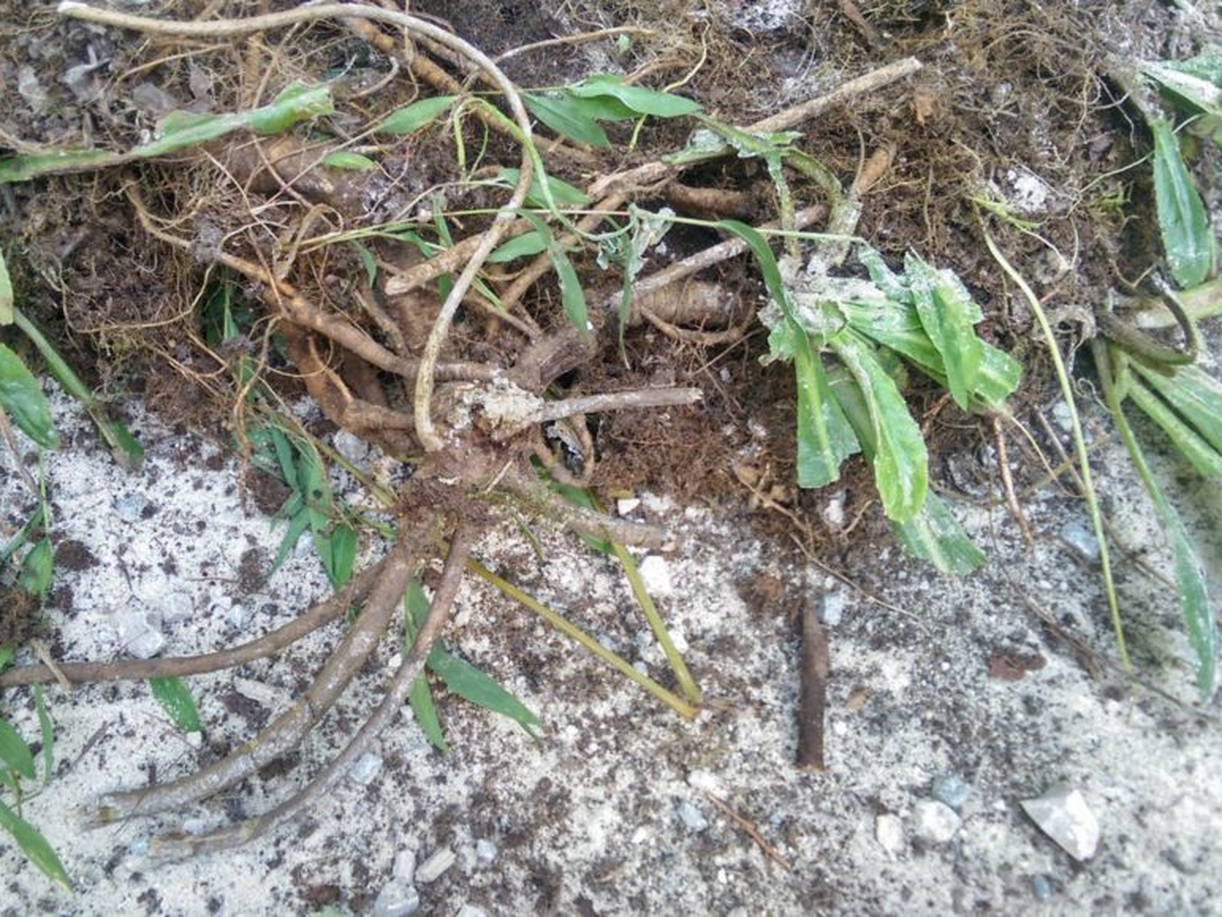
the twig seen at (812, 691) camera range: 18.1in
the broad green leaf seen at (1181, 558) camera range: 17.6in
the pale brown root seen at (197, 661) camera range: 17.7in
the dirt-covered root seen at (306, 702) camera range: 17.3in
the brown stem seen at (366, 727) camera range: 17.3in
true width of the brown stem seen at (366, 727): 0.3in
